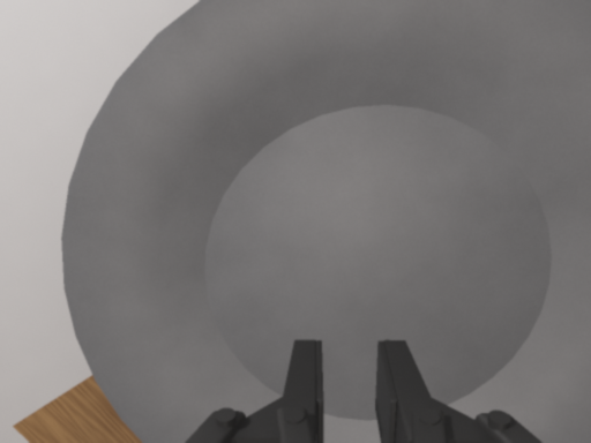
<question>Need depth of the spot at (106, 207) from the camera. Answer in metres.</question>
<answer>~0.202 m</answer>
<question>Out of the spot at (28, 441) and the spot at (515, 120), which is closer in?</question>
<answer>the spot at (515, 120)</answer>
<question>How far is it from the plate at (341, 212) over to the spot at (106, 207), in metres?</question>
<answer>~0.094 m</answer>
